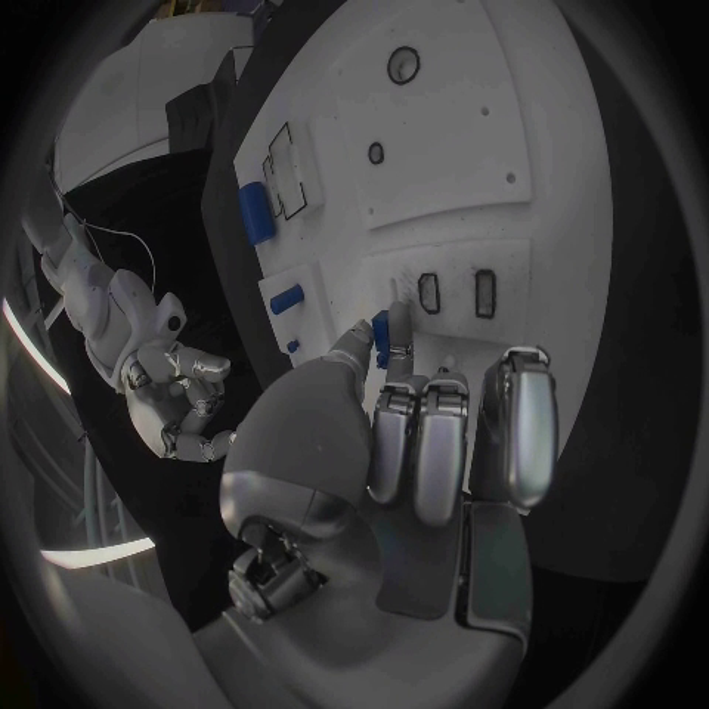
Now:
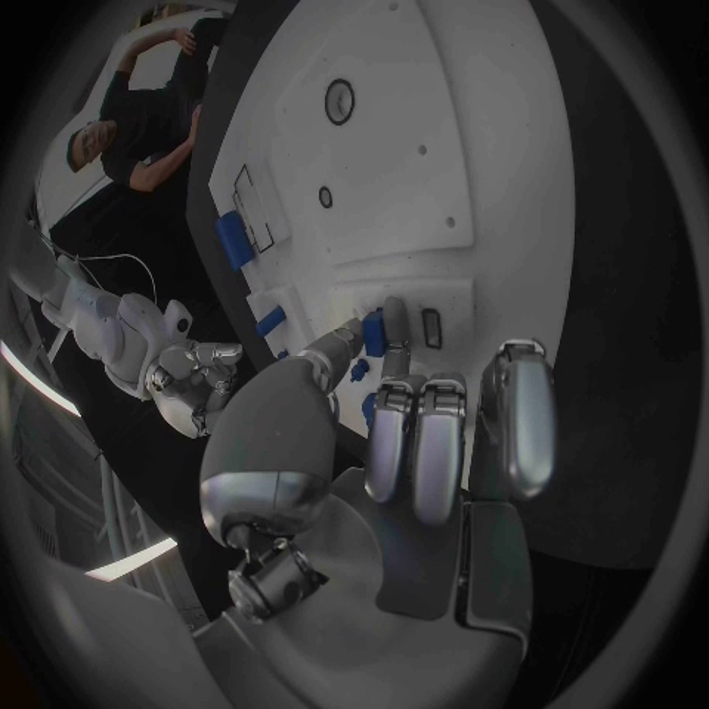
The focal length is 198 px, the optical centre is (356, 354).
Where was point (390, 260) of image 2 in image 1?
[440, 223]
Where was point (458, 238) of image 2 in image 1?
[518, 193]
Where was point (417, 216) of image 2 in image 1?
[477, 171]
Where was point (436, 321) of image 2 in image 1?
[490, 284]
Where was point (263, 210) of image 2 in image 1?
[299, 170]
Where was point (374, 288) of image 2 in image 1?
[421, 251]
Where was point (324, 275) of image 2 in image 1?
[357, 246]
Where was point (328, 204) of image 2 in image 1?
[378, 160]
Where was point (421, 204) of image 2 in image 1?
[482, 160]
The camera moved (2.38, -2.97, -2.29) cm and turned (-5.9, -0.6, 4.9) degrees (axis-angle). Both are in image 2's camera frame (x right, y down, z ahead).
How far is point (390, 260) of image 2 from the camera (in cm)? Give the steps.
In image 1: (440, 223)
Lens distortion: too large to triangulate
Depth ≈ 11.7 cm
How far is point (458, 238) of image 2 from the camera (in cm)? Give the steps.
In image 1: (518, 193)
Lens distortion: too large to triangulate
Depth ≈ 7.8 cm
